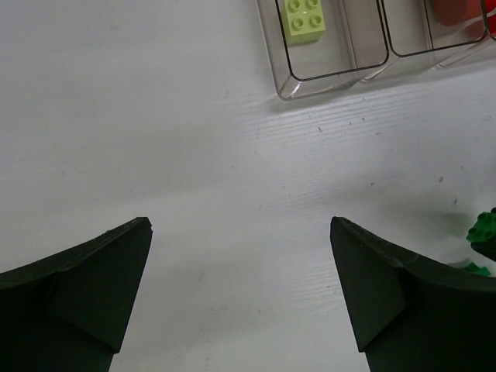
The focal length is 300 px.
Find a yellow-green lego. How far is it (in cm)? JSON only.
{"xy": [304, 15], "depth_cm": 26.1}
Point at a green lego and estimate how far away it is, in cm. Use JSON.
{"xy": [484, 229], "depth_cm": 27.1}
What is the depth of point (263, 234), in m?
0.286
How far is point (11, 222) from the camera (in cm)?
27.1
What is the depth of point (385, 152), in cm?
29.1
